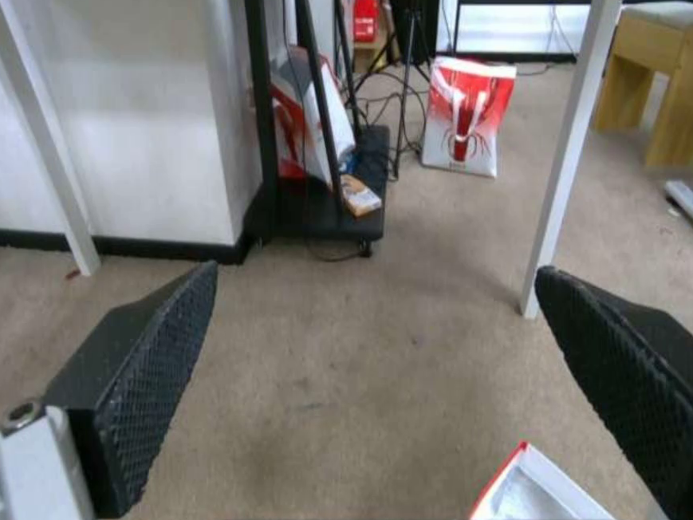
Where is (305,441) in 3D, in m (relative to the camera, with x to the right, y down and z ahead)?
(-0.076, 0.259, 0.740)

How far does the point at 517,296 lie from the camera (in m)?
1.020

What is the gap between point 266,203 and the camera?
116.7 cm

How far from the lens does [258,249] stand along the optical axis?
1.188 meters

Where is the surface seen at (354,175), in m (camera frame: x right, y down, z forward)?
(0.030, -0.211, 1.309)

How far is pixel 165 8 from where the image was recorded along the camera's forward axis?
860mm

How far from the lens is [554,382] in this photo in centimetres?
82.3

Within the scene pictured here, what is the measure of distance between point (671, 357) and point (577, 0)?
2.958 m

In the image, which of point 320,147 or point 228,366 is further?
point 320,147

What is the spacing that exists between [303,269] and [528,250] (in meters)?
0.670

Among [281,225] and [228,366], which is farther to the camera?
[281,225]

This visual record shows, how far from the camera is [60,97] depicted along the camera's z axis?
974mm

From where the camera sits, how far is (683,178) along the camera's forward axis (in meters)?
1.483

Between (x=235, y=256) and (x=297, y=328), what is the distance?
0.965 ft

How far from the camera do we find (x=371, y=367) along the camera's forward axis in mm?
867

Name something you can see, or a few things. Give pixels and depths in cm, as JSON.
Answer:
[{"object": "bag", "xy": [528, 490], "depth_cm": 38.3}]

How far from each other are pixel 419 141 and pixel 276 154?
2.729 feet

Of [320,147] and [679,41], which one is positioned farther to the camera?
[679,41]
